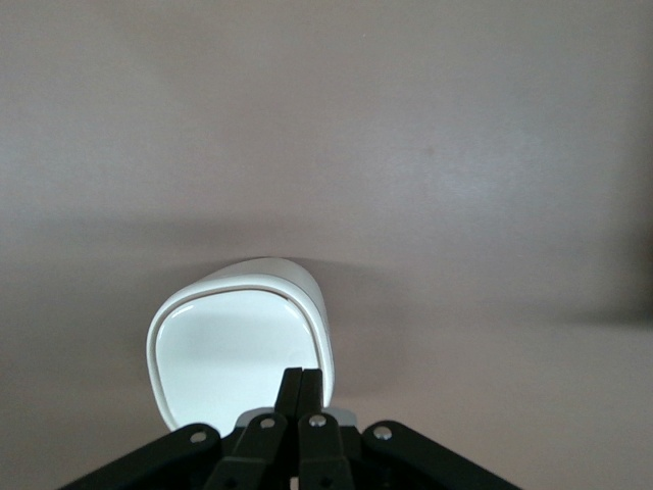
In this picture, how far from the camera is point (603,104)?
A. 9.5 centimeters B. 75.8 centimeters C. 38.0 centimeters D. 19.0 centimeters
C
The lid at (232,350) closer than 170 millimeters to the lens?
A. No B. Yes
A
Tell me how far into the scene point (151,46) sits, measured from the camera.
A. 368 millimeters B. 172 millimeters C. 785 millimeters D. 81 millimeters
A
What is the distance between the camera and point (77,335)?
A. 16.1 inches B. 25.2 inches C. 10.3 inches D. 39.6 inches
A
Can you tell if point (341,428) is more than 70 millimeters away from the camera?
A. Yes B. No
A
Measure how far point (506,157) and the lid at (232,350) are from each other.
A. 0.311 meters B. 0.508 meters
A
